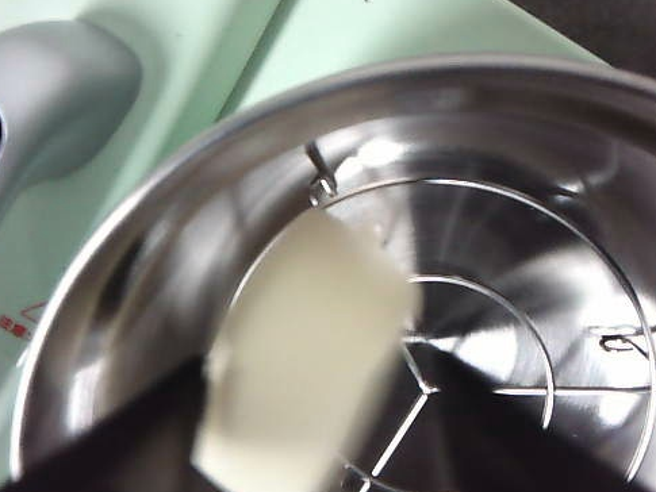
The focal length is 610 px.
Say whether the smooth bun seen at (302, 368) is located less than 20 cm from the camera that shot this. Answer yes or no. Yes.
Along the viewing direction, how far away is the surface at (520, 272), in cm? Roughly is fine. ~15 cm.
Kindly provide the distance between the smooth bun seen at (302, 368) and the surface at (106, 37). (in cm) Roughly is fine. ~8 cm.
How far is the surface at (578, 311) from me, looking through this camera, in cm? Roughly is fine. ~15 cm.
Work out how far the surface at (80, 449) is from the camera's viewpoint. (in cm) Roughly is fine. ~9 cm.
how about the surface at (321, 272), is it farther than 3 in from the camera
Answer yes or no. Yes.
